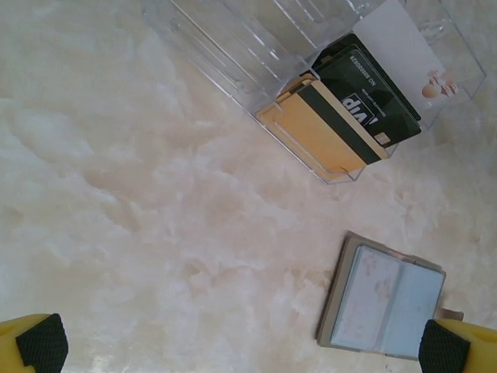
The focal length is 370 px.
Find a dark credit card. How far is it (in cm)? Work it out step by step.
Location: (348, 69)
Opposite edges: (348, 109), (388, 78)
Apparent span = √((388 - 348)² + (109 - 78)²) = 51 px
Real span ≈ 3.4 cm
Distance = focal length × real span / apparent span = 370 × 3.4 / 51 = 24.7 cm
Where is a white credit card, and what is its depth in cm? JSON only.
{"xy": [389, 32], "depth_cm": 23.0}
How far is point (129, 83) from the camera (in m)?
0.240
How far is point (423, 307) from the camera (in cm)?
38.7
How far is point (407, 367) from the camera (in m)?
0.398
